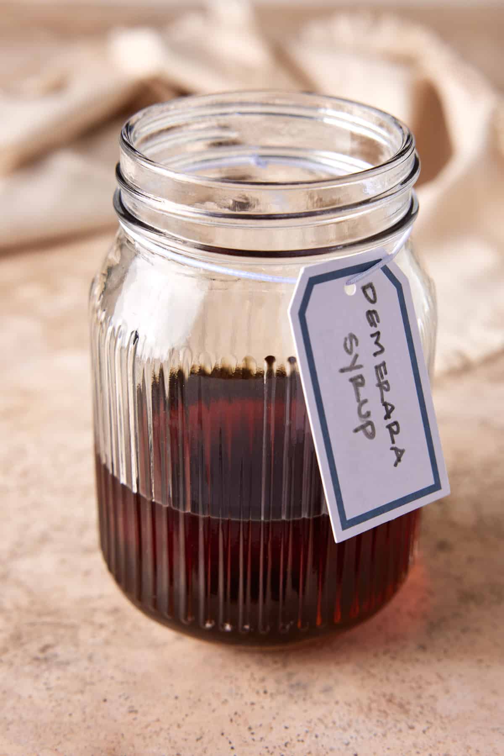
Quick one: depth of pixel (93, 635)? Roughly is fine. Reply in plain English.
Looking through the camera, pixel (93, 635) is about 0.35 meters away.
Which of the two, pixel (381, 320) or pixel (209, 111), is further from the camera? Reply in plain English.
Of pixel (381, 320) and pixel (209, 111), the camera is farther from pixel (209, 111).
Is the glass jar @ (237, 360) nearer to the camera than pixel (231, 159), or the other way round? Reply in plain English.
Measured from the camera, the closer of pixel (231, 159) and the glass jar @ (237, 360) is the glass jar @ (237, 360).
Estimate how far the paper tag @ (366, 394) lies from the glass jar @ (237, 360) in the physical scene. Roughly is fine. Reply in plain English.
The 3D distance between the glass jar @ (237, 360) and the paper tag @ (366, 394) comes to 0.03 meters.
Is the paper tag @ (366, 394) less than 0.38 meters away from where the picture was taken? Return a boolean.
True
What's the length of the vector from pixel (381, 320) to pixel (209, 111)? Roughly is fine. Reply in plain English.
The actual distance between pixel (381, 320) and pixel (209, 111) is close to 0.09 meters.
